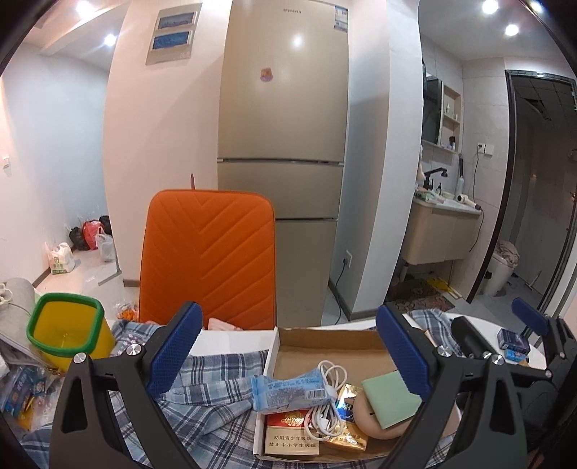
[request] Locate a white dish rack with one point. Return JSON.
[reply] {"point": null}
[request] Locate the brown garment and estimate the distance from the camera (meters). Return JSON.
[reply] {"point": null, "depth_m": null}
[request] Can the camera see the plaid cloth right now? Return JSON.
[reply] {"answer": true}
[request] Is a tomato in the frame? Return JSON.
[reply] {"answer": false}
